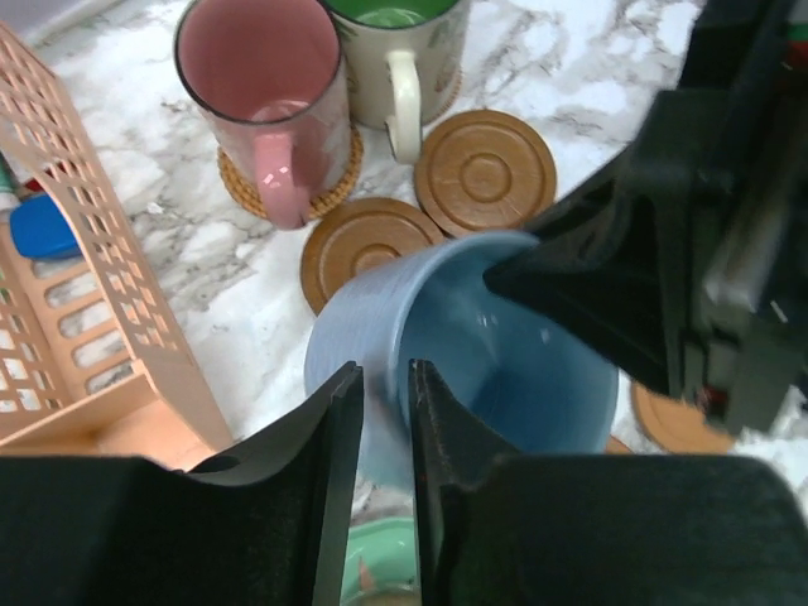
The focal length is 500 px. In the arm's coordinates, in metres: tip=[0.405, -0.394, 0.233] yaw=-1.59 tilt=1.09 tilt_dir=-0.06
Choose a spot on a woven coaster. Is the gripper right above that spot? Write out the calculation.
Woven coaster: pixel (243, 190)
Going straight down, the gripper lands at: (384, 371)
Error right in the image ~ -0.101 m
Error up in the image ~ 0.150 m
Image right, in the arm's axes = (cos(yaw), sin(yaw)) = (cos(-1.59), sin(-1.59)) = (-0.019, -1.000)
Image up, in the arm's axes = (-sin(yaw), cos(yaw)) = (1.000, -0.019)
Move = error right * image right + error up * image up = -0.101 * (-0.019, -1.000) + 0.150 * (1.000, -0.019) = (0.152, 0.098) m
New position = tip + move = (0.405, -0.394) + (0.152, 0.098) = (0.557, -0.296) m
Length of the move = sqrt(0.152**2 + 0.098**2) = 0.181 m
Lined up (within 0.02 m)? 0.181 >= 0.02, so no
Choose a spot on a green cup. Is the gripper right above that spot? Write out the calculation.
Green cup: pixel (402, 44)
Going straight down, the gripper lands at: (384, 371)
Error right in the image ~ 0.012 m
Error up in the image ~ 0.195 m
Image right, in the arm's axes = (cos(yaw), sin(yaw)) = (cos(-1.59), sin(-1.59)) = (-0.019, -1.000)
Image up, in the arm's axes = (-sin(yaw), cos(yaw)) = (1.000, -0.019)
Move = error right * image right + error up * image up = 0.012 * (-0.019, -1.000) + 0.195 * (1.000, -0.019) = (0.195, -0.016) m
New position = tip + move = (0.405, -0.394) + (0.195, -0.016) = (0.600, -0.410) m
Length of the move = sqrt(0.195**2 + (-0.016)**2) = 0.196 m
Lined up (within 0.02 m)? 0.196 >= 0.02, so no
